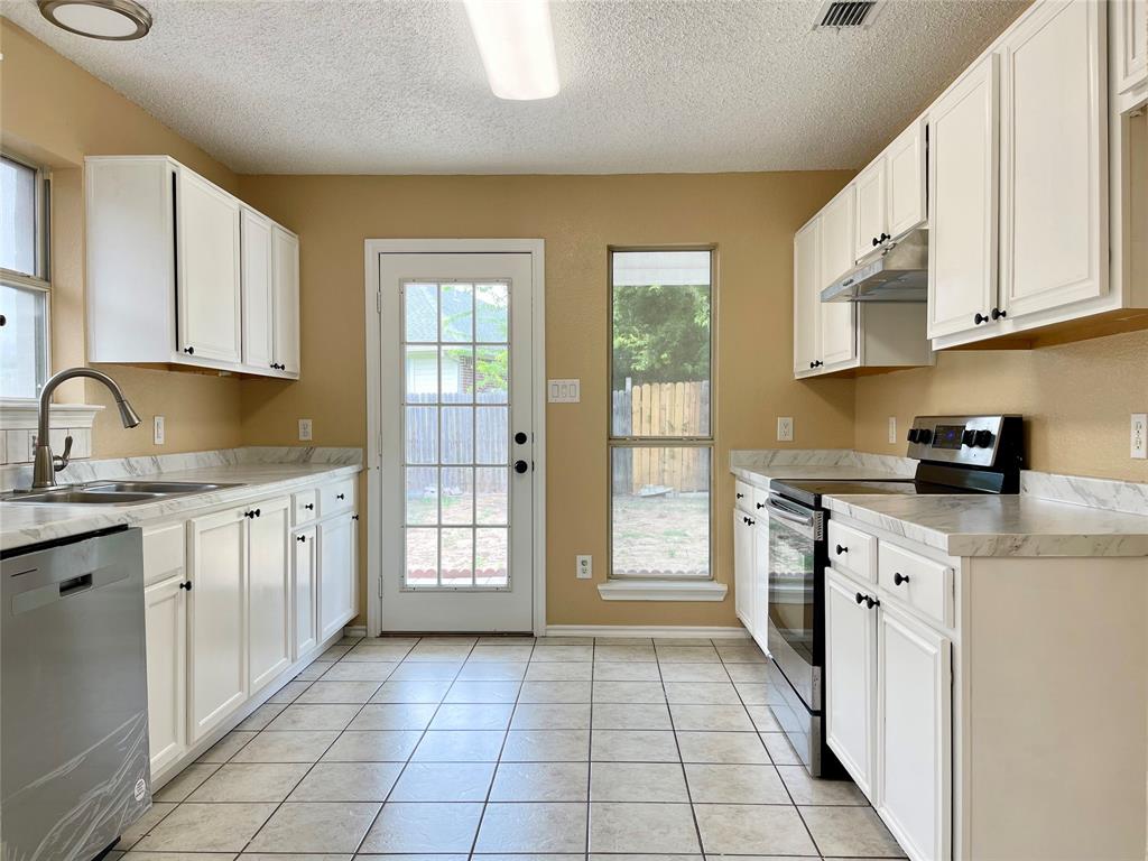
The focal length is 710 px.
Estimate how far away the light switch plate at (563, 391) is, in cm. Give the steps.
Edge pixels: (547, 391), (580, 391)
Physical size ≈ 18.0 cm
Apparent size = 580 − 547 = 33 px
Depth = focal length × physical size ÷ apparent size = 710 × 18.0 ÷ 33 = 387.3 cm
